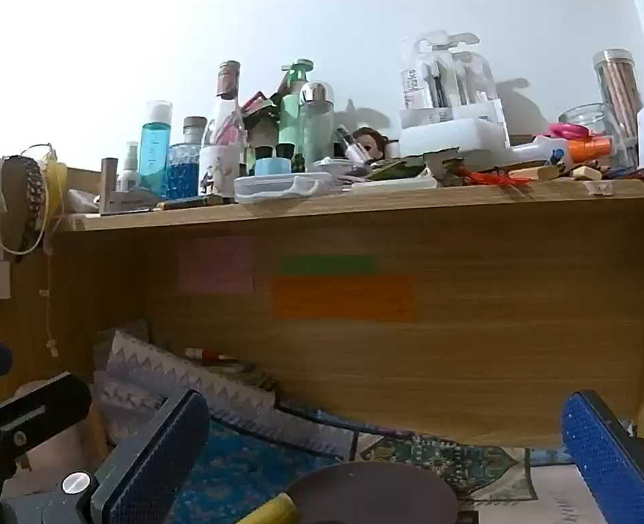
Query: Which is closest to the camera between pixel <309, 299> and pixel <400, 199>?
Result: Pixel <400, 199>.
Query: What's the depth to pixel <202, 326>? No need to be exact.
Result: ~66cm.
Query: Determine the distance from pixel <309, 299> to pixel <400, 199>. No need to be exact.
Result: ~29cm.
